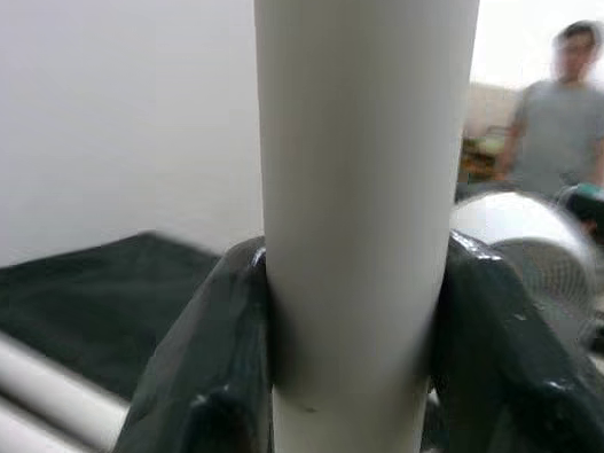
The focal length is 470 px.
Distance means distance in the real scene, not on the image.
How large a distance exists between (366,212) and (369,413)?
3.6cm

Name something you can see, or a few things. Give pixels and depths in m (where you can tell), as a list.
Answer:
- blurred person (561, 126)
- leg (360, 182): 0.062 m

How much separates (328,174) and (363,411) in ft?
0.135

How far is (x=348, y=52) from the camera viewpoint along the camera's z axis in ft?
0.190

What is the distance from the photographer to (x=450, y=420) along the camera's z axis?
0.071 m

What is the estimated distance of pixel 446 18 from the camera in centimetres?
5.9

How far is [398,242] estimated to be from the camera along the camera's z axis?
0.065 metres

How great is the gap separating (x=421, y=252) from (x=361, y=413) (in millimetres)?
30

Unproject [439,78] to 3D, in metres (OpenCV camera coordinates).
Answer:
(0.018, -0.020, 0.061)

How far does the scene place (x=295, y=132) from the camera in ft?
0.206

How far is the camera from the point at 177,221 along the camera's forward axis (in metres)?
0.820

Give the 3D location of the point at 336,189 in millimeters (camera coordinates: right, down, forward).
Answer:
(5, -5, 63)

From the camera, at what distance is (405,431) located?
8.3 centimetres

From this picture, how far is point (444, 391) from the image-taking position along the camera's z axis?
7.5cm
